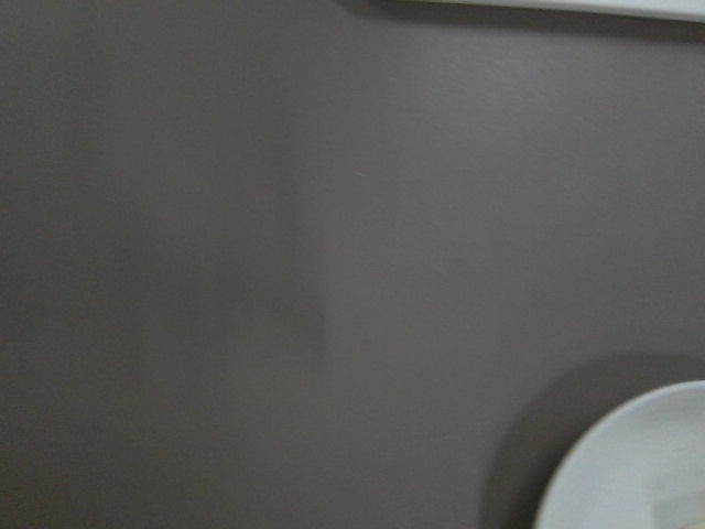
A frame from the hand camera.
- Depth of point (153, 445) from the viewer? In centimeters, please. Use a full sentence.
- Measured from the camera, point (153, 445) is 24.9 cm away.
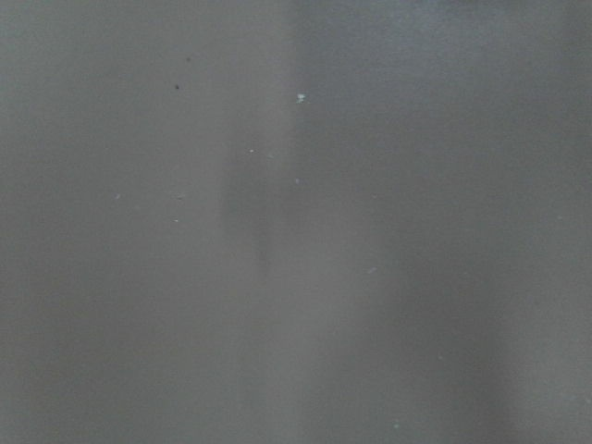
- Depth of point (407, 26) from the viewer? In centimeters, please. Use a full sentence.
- Measured from the camera, point (407, 26) is 25.9 cm away.
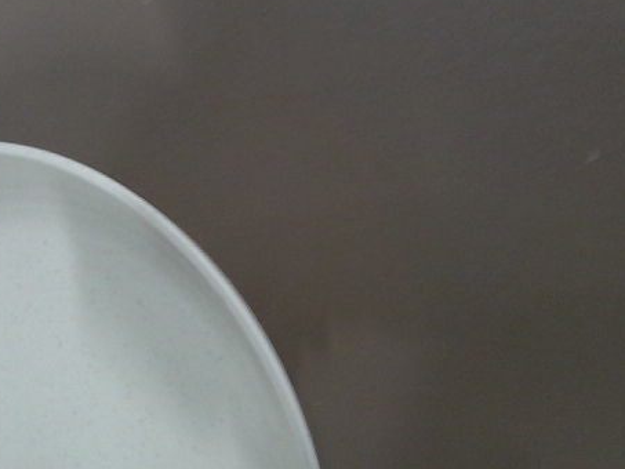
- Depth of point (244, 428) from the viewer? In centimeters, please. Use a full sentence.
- Measured from the camera, point (244, 428) is 18.3 cm away.
